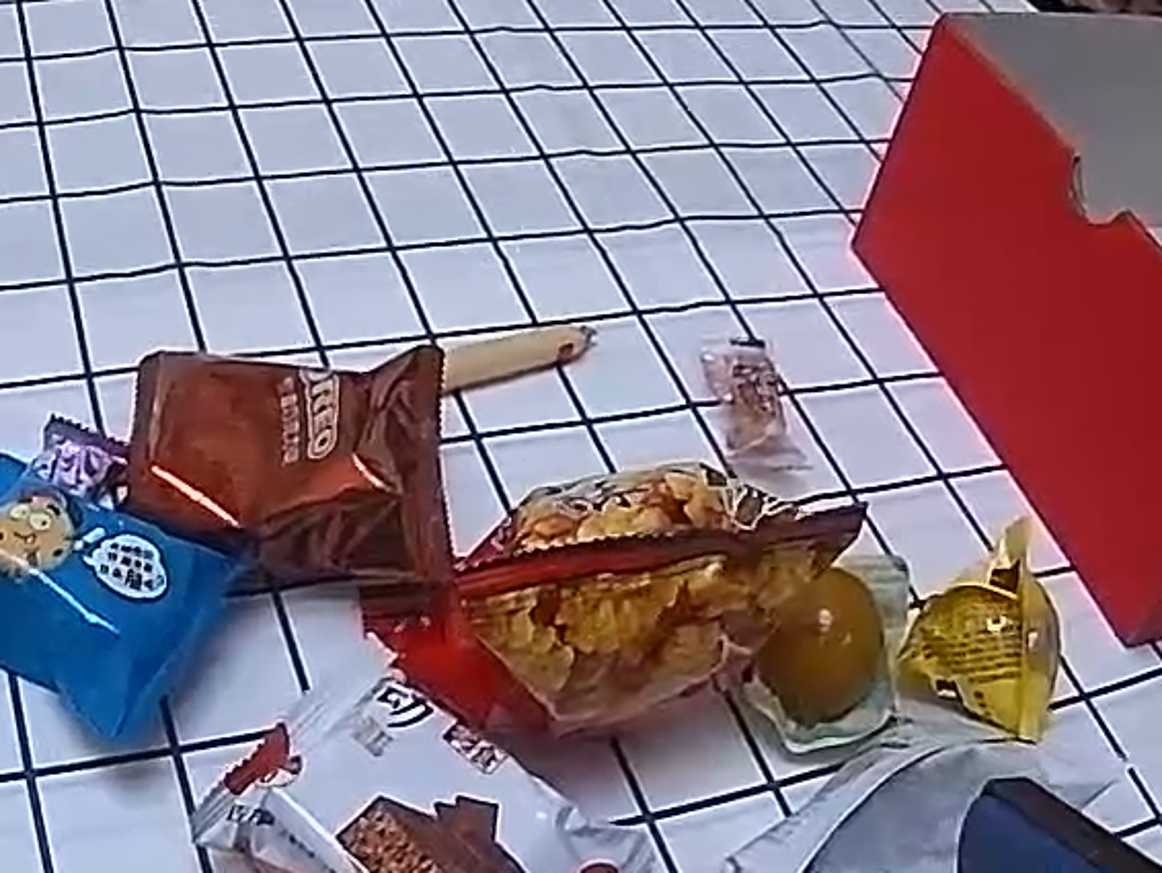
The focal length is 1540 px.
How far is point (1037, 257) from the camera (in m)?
0.469
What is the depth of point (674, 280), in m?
0.540
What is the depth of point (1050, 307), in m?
0.466
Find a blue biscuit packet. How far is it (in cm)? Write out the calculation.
Pixel: (62, 582)
Edges: (10, 675), (104, 499)
Span in pixels = √((104 - 10)² + (675 - 499)²) = 200 px
Real span ≈ 5.0 cm
Depth = focal length · real span / span in pixels = 1540 · 5.0 / 200 = 38.5 cm
